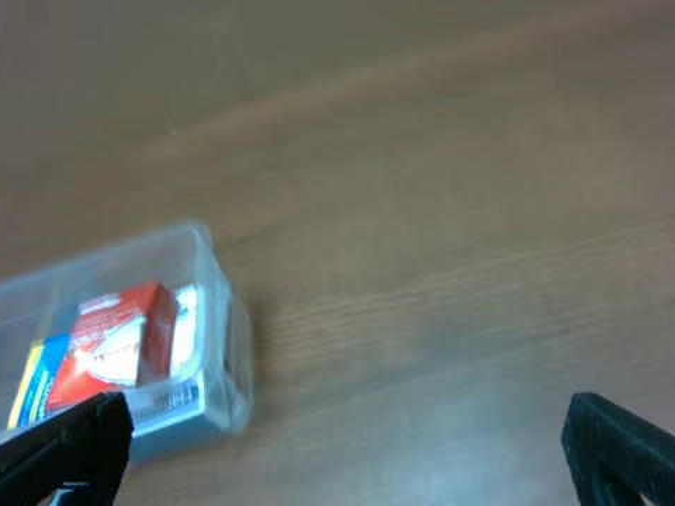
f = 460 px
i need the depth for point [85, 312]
34.7 cm
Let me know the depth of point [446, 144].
47.0 cm
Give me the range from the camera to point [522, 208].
38.9 cm
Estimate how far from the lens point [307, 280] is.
40.5 cm
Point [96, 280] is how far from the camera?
36.2 cm
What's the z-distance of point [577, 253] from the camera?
34.8 cm
